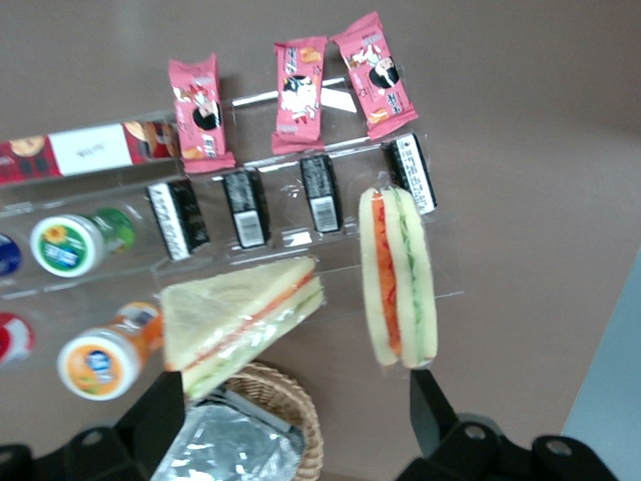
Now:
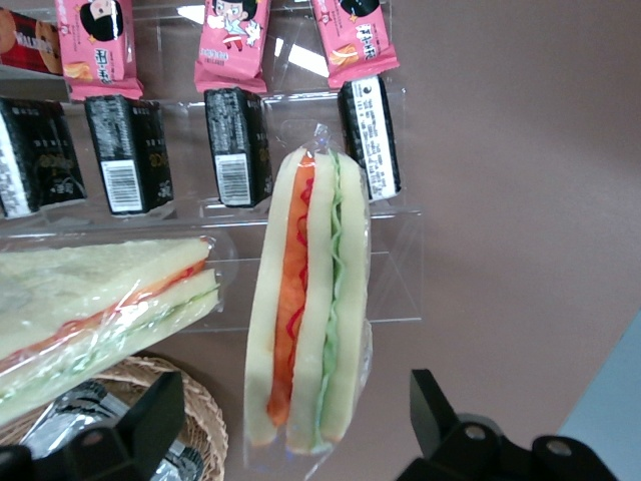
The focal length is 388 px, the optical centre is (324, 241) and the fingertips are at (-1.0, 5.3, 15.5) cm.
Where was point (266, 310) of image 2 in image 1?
[374, 291]
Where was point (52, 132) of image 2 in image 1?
[191, 199]
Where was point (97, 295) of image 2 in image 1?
[262, 298]
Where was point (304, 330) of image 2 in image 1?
[400, 299]
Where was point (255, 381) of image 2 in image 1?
[377, 331]
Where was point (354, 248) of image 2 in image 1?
[419, 246]
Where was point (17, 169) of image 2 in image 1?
[180, 228]
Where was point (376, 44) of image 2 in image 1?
[400, 105]
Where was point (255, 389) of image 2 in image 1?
[378, 336]
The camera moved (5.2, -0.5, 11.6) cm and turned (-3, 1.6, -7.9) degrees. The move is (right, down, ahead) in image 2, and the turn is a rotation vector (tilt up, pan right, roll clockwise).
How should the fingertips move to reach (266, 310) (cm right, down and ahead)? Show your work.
Same point in image 1: (374, 291)
Lens distortion: small
Without the rotation = (374, 291) rotated by (3, -1.6, 7.9) degrees = (357, 276)
Parallax in x = 357 - 266 = 91 px
Pixels from centre = 357 - 324 = 33 px
Depth = (focal length × move right - pixels from centre × move ahead) / parallax = (388 × 5.2 - 33 × 11.6) / 91 = (2017.6 - 382.8) / 91 = 1634.8 / 91 = 18.0 cm
Right of the camera = (x - centre x) × depth / focal length = (266 - 324) × 18.0 / 388 = -2.7 cm
Down from the camera = (y - centre y) × depth / focal length = (310 - 241) × 18.0 / 388 = 3.2 cm
From the fingertips = (right, down, depth) - fingertips = (-2.7, 3.2, 18.0) - (-1.0, 5.3, 15.5) = (-1.7, -2.1, 2.5) cm
Would closing now pinch that exact spot? no
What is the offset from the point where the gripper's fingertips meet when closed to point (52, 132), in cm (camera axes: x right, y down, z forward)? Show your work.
Same point in image 1: (191, 199)
Lens distortion: small
Without the rotation = (191, 199) rotated by (3, -1.6, 7.9) degrees = (186, 159)
Parallax in x = 186 - 52 = 134 px
Pixels from centre = 186 - 324 = -138 px
Depth = (focal length × move right - pixels from centre × move ahead) / parallax = (388 × 5.2 - (-138) × 11.6) / 134 = (2017.6 - (-1600.8)) / 134 = 3618.4 / 134 = 27.0 cm
Right of the camera ≈ -19.2 cm
Down from the camera ≈ -7.7 cm
From the fingertips = (right, down, depth) - fingertips = (-19.2, -7.7, 27.0) - (-1.0, 5.3, 15.5) = (-18.2, -13.0, 11.5) cm
Would closing now pinch that exact spot? no
